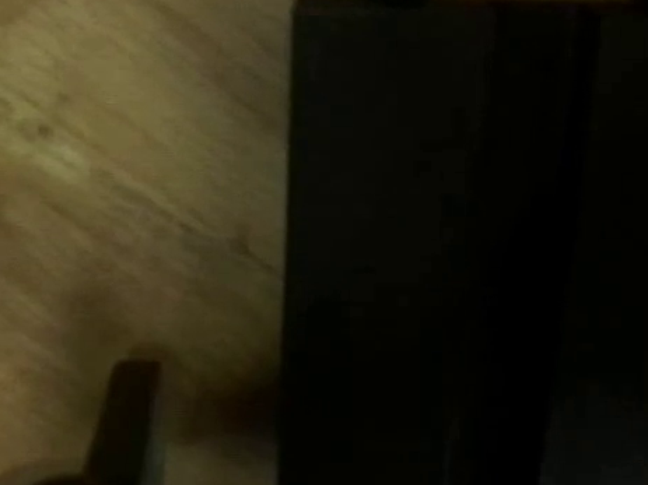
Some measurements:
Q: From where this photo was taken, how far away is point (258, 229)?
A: Looks like 15.5 centimetres.
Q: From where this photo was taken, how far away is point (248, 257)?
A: Looks like 15.7 centimetres.
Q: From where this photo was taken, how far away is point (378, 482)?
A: Looks like 14.9 centimetres.
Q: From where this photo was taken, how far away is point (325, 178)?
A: Looks like 13.5 centimetres.
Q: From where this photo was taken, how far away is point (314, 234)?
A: Looks like 13.7 centimetres.
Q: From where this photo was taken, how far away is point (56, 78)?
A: Looks like 14.7 centimetres.
